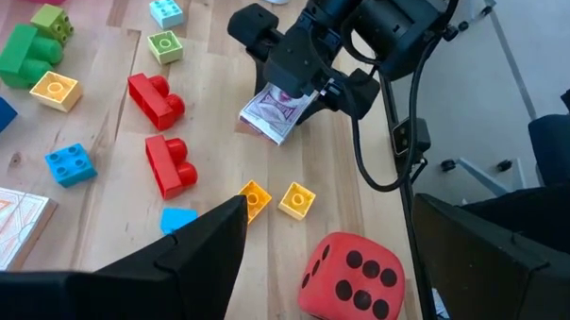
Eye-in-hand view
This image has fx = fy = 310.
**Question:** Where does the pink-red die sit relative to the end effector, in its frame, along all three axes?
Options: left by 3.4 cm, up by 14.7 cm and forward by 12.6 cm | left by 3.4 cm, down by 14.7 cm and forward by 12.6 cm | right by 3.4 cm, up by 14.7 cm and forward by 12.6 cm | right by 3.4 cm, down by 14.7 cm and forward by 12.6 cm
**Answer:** right by 3.4 cm, down by 14.7 cm and forward by 12.6 cm

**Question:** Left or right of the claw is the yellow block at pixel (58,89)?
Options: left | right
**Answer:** left

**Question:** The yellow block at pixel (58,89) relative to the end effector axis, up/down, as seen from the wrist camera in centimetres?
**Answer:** Up by 0.9 cm.

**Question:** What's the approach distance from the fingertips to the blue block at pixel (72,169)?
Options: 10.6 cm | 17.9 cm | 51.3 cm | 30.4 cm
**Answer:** 17.9 cm

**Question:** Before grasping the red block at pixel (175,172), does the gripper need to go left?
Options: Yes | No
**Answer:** Yes

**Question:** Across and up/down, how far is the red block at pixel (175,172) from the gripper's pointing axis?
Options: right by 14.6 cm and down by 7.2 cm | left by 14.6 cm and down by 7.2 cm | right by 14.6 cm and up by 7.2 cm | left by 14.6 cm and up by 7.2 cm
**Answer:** left by 14.6 cm and down by 7.2 cm

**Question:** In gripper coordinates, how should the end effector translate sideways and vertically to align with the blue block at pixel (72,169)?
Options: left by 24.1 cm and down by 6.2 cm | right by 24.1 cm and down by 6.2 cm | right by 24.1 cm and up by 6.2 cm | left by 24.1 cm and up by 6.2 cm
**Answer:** left by 24.1 cm and down by 6.2 cm

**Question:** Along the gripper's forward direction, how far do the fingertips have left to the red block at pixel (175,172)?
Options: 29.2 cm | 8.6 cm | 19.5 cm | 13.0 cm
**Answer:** 19.5 cm

